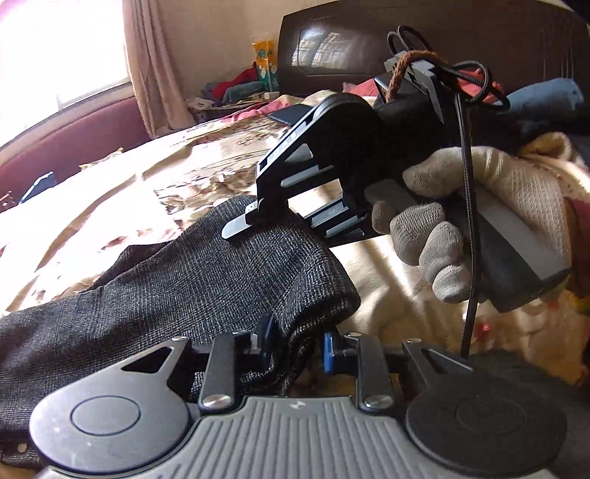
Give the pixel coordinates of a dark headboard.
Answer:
(451, 27)

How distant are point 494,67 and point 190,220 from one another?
1.026 metres

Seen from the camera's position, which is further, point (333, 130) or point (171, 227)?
point (171, 227)

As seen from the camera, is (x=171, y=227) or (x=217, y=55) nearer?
(x=171, y=227)

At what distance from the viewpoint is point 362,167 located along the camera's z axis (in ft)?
0.532

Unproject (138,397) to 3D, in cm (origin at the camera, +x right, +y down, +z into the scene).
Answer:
(-4.1, 3.6, 5.6)

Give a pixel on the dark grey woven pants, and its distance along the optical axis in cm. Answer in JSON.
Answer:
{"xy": [192, 287], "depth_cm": 19.7}

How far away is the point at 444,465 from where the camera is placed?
1.46 inches

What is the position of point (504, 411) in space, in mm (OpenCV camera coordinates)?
(52, 39, 46)

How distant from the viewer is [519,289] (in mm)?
94

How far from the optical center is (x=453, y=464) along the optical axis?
0.118 feet

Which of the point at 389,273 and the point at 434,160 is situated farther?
the point at 389,273

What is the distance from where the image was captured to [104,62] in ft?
4.732

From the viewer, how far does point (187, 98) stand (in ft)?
5.968

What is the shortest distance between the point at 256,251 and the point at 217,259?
0.107 feet

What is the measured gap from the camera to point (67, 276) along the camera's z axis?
1.081ft

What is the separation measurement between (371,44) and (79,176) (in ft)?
4.494

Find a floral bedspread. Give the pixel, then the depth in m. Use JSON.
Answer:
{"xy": [147, 177], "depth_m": 0.596}

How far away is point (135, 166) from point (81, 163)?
140.5cm

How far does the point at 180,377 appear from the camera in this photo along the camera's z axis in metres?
0.077
